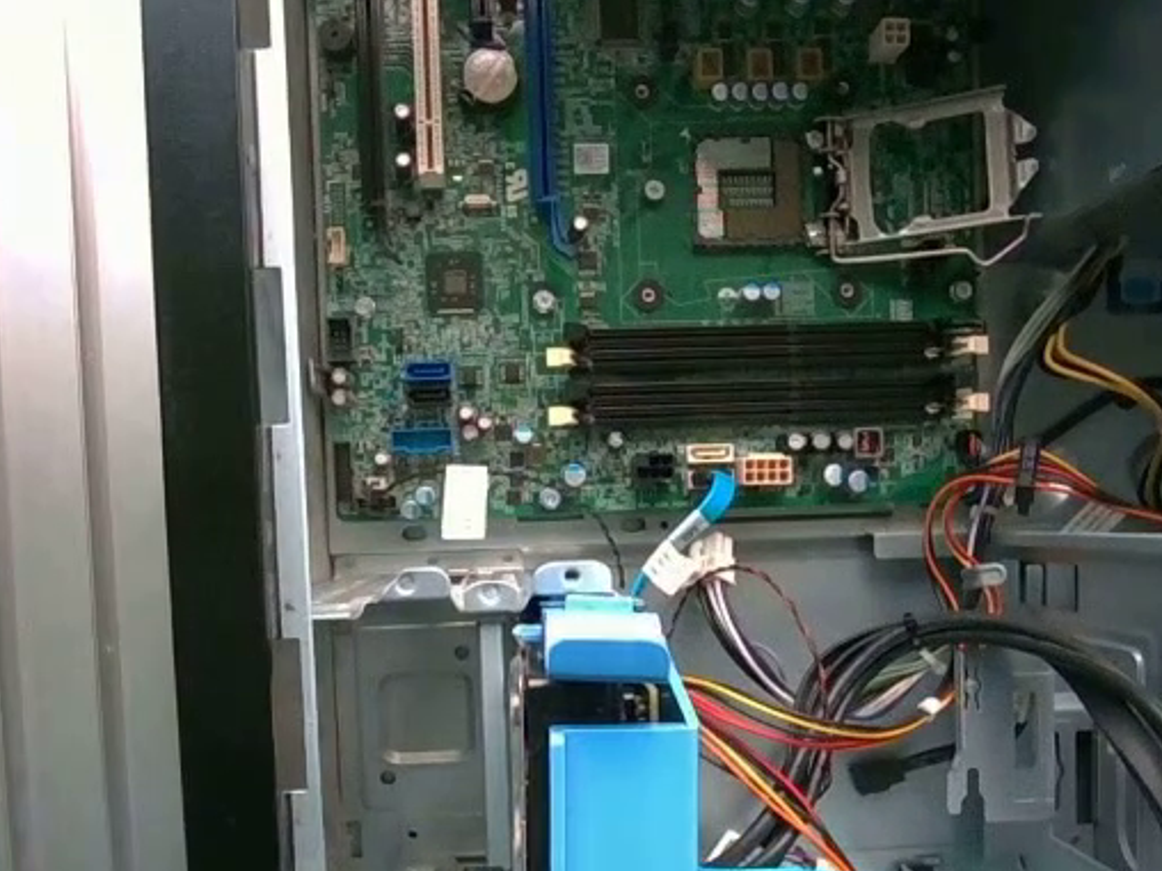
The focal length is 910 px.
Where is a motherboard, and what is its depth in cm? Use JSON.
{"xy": [643, 254], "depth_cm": 33.3}
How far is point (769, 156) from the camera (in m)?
0.330
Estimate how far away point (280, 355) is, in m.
0.183
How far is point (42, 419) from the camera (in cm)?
34.8
